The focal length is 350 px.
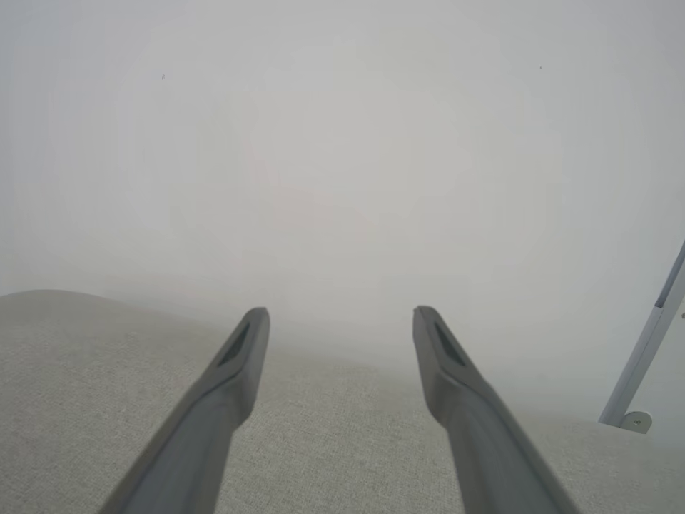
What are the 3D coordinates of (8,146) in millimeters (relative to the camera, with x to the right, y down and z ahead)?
(-701, -232, 689)

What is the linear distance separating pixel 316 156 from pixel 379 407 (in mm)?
354

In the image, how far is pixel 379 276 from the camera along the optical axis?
0.56m

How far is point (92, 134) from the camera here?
622mm

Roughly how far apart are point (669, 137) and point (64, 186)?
0.99 m

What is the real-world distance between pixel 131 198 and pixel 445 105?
0.57 metres

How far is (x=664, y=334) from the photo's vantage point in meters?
0.53

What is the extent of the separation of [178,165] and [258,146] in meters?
0.16

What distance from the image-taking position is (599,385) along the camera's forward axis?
1.723 ft

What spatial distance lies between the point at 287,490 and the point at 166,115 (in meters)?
0.57

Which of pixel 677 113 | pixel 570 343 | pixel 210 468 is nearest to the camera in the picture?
pixel 210 468

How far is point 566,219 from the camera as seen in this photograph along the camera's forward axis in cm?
46.5

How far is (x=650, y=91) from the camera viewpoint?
39.9cm

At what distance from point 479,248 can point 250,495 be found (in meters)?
0.41

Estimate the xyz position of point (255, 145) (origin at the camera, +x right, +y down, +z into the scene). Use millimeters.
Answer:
(-137, -174, 543)

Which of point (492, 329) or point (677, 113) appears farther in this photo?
point (492, 329)

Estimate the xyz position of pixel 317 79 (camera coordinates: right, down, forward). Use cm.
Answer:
(-3.5, -24.9, 48.9)

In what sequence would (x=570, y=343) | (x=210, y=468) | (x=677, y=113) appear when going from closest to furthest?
(x=210, y=468)
(x=677, y=113)
(x=570, y=343)

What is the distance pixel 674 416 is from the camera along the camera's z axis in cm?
57.0

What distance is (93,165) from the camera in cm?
64.5

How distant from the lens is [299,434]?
0.31m

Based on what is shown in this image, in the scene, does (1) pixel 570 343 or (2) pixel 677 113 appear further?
(1) pixel 570 343
